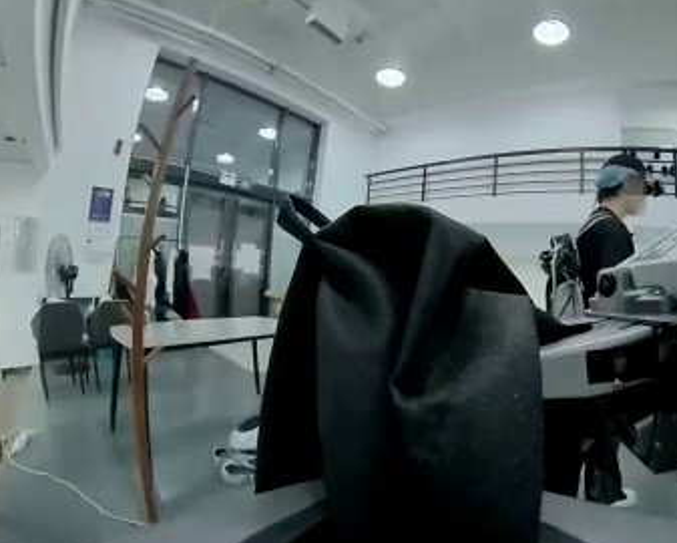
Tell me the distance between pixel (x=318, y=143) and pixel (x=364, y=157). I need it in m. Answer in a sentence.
Between pixel (x=318, y=143) and pixel (x=364, y=157), the distance is 1.252 m.
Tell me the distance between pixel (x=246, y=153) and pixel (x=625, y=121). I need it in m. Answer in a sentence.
Between pixel (x=246, y=153) and pixel (x=625, y=121), the distance is 6.842 m.
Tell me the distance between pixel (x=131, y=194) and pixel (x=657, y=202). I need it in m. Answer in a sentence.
Between pixel (x=131, y=194) and pixel (x=657, y=202), the distance is 7.834 m.
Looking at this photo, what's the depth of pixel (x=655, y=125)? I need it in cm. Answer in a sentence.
Looking through the camera, pixel (x=655, y=125) is about 332.4 cm away.
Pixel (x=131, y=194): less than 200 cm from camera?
no
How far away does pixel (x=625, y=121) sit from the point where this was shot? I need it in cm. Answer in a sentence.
Seen from the camera, pixel (x=625, y=121) lies at a depth of 370.9 cm.
